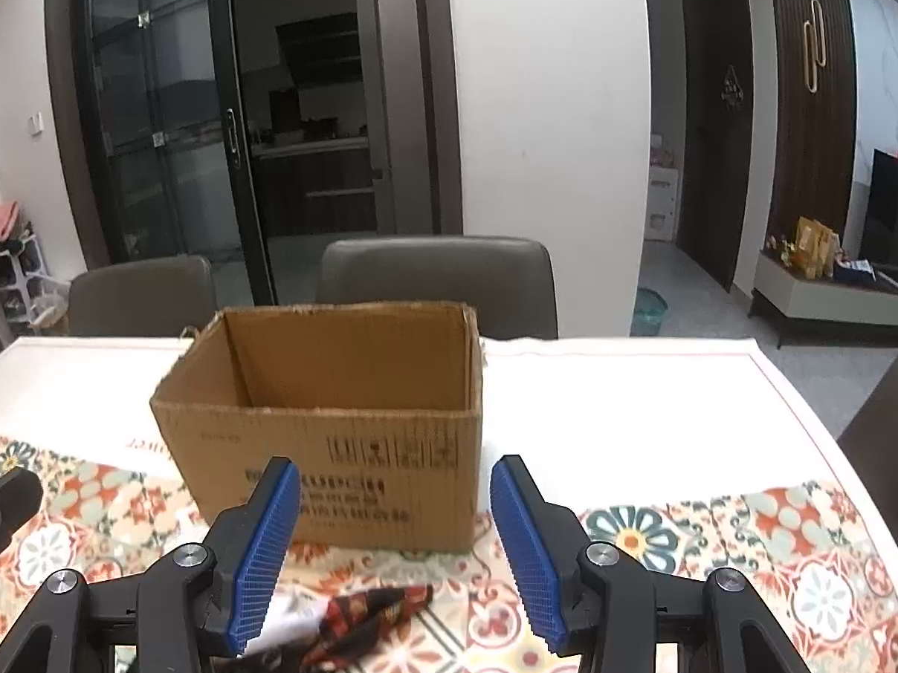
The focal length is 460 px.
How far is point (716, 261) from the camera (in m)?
2.410
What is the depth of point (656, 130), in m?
2.867
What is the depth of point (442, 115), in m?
1.194
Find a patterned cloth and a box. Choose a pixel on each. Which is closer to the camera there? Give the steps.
Patterned cloth: at (467, 657), depth ≈ 25.7 cm
Box: at (369, 396), depth ≈ 43.4 cm
Compare the depths: 25.7 < 43.4
Closer to the camera: patterned cloth
